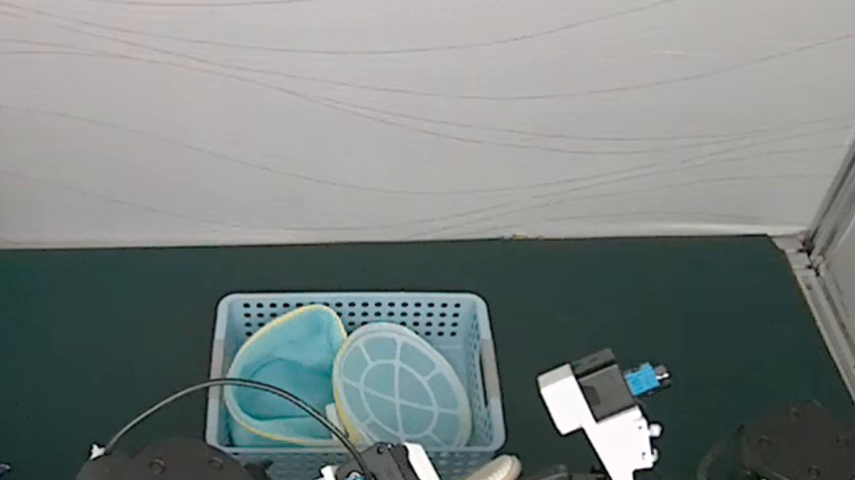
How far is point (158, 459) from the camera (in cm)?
39.8
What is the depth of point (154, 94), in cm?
111.3
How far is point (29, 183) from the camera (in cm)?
121.1
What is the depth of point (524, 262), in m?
1.271
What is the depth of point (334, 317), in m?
1.054
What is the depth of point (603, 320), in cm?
117.7
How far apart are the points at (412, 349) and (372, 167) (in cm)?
25.4
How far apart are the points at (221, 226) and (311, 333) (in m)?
0.285
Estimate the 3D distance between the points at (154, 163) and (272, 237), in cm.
18.7
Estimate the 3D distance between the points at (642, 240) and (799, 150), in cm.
21.7
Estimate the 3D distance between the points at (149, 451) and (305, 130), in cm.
78.4
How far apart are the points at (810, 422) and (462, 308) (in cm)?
59.1
